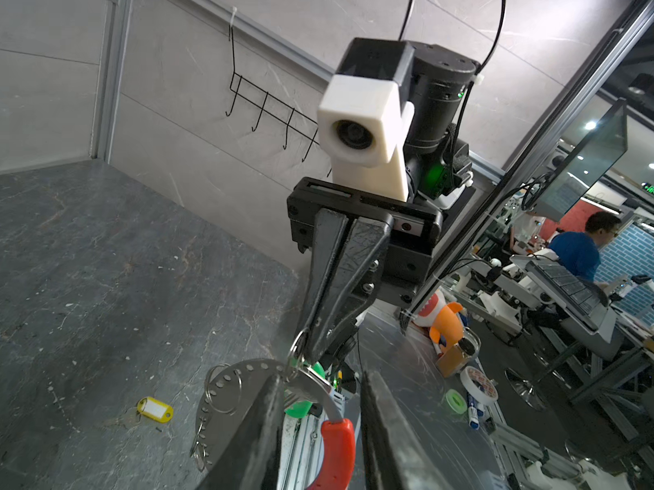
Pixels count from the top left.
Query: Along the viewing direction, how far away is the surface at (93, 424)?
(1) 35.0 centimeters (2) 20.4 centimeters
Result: (1) 35.0 centimeters
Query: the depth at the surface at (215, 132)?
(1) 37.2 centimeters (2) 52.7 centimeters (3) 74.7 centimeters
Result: (3) 74.7 centimeters
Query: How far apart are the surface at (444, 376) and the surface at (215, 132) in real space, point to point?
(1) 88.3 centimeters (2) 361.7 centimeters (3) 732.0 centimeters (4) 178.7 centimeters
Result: (1) 88.3 centimeters
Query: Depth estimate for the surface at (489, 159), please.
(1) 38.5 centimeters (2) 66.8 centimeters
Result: (2) 66.8 centimeters
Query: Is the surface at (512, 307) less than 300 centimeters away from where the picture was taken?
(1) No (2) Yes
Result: (2) Yes
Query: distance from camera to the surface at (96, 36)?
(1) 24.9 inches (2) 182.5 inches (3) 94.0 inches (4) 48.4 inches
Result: (1) 24.9 inches
